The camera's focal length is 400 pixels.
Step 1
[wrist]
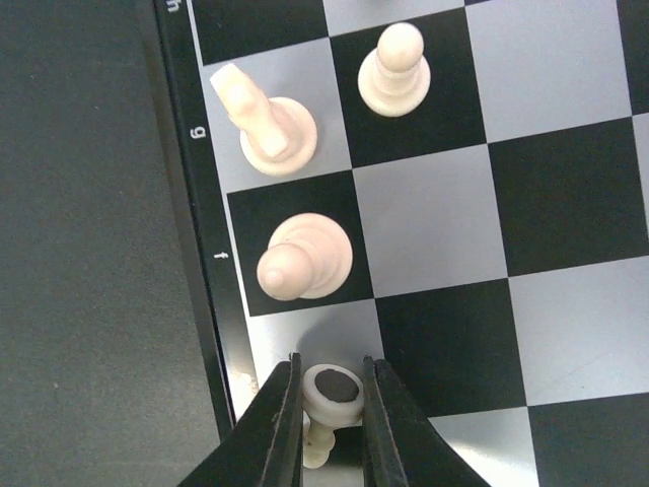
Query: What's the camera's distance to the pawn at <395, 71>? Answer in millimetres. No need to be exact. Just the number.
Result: 74
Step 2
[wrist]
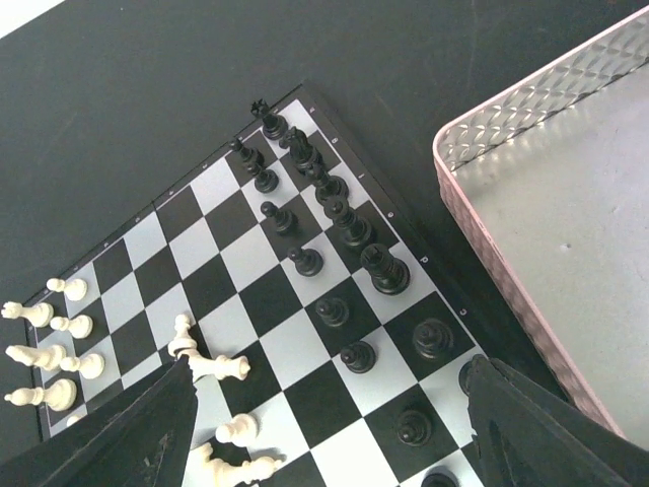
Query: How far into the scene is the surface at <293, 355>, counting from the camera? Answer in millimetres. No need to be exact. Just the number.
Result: 210
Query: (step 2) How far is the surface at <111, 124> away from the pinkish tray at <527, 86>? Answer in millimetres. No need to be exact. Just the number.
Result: 346
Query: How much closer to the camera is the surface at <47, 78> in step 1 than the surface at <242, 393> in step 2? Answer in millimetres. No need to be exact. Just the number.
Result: 96
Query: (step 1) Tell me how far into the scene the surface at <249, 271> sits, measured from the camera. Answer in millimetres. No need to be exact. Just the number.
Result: 99
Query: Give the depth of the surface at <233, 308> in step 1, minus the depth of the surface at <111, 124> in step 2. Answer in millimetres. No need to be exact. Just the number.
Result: -265
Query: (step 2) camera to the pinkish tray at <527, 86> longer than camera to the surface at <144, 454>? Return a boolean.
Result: True
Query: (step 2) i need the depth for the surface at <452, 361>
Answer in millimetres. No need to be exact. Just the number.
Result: 181
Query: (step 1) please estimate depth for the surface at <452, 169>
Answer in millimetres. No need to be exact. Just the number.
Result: 92
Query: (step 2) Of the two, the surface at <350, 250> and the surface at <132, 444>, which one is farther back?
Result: surface at <350, 250>
